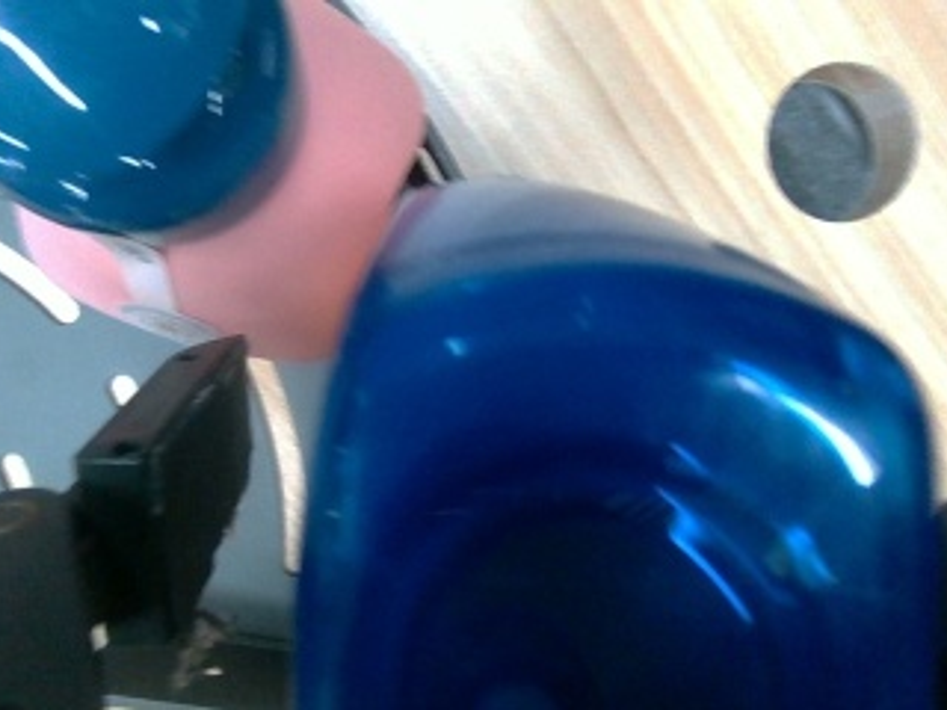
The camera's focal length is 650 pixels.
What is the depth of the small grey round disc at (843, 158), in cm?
20.7
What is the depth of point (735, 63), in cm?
19.9
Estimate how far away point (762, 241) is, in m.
0.20
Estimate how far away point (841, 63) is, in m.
0.20
